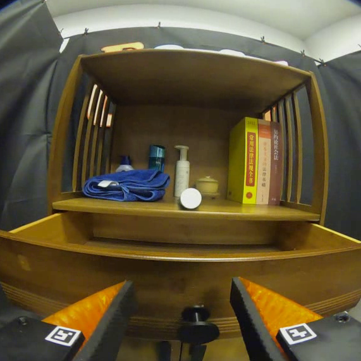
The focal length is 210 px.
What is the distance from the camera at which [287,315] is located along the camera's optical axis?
0.080m

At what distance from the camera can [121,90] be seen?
0.657 metres

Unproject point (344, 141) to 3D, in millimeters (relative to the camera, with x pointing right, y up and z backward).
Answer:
(1247, 397, -1206)

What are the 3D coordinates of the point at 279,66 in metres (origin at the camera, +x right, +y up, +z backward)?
(0.262, 0.372, -0.438)

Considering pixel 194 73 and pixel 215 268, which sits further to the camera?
pixel 194 73

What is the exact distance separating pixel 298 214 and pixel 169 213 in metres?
0.297

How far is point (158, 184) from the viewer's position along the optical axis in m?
0.553

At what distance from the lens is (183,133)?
32.52 inches

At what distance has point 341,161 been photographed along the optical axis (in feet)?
4.028

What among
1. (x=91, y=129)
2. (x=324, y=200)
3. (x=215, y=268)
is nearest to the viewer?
(x=215, y=268)

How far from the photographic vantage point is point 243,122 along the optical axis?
25.31 inches

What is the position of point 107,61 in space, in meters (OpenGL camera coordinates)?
(-0.198, 0.384, -0.454)

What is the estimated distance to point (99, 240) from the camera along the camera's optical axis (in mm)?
563

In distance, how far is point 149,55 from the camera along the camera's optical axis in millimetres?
451

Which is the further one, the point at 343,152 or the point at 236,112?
the point at 343,152

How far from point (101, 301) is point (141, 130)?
790mm

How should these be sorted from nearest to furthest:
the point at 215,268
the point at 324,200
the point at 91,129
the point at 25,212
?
the point at 215,268 → the point at 324,200 → the point at 91,129 → the point at 25,212

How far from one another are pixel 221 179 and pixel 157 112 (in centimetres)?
41.3

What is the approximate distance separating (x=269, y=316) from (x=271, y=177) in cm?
60.4

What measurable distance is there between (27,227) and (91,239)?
0.314 m

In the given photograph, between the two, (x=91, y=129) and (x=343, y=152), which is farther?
(x=343, y=152)

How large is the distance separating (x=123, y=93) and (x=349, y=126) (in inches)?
61.63

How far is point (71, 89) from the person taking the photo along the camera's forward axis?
1.391 ft
